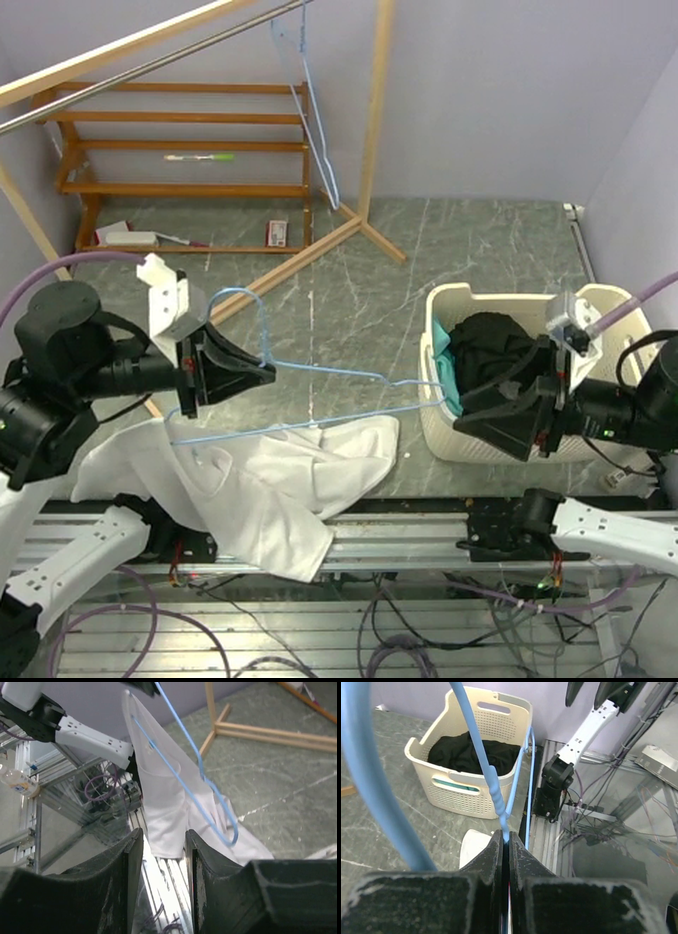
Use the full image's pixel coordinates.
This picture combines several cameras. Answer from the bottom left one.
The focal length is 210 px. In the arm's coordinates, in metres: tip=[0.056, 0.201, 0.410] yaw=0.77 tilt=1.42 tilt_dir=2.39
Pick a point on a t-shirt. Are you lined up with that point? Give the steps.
T-shirt: pixel (163, 814)
Spot straight below the gripper: (218, 896)
Offset right in the image ≈ -0.123 m
Offset up in the image ≈ 0.212 m
Image right, in the arm's axes = (cos(yaw), sin(yaw)) = (cos(0.77), sin(0.77)) = (0.718, 0.696)
Image up, in the arm's axes = (-sin(yaw), cos(yaw)) = (-0.696, 0.718)
Move = offset right × image right + offset up × image up = -0.123 × (0.718, 0.696) + 0.212 × (-0.696, 0.718) = (-0.236, 0.067) m
Goal = tip + move = (0.056, 0.201) + (-0.236, 0.067) = (-0.180, 0.268) m
Length of the move = √((-0.236)² + 0.067²) = 0.245 m
Lined up (within 0.02 m)? 0.245 ≥ 0.02, so no
